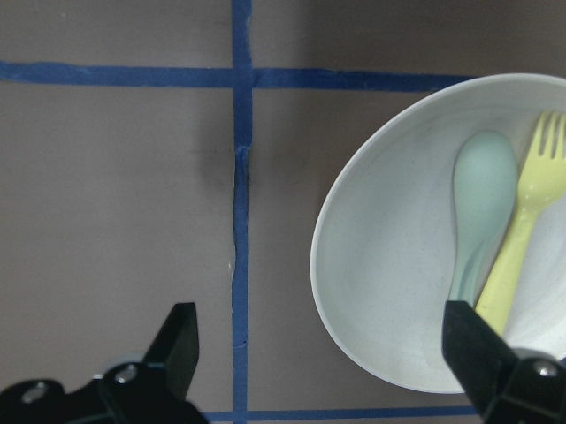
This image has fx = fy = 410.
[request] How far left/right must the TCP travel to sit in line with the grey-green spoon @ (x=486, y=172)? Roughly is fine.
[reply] It's 95 millimetres to the right.
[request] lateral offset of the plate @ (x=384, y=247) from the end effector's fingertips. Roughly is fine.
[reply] I'd say 44 millimetres to the right.
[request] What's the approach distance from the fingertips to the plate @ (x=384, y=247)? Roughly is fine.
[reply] Roughly 96 millimetres ahead of the tips.
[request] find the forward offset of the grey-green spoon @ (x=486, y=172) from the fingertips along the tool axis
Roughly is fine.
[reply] Approximately 80 millimetres.
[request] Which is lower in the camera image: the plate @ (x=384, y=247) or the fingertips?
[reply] In the camera image, the fingertips appear lower than the plate @ (x=384, y=247).
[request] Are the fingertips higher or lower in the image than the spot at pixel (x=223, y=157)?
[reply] The fingertips are lower in the image.
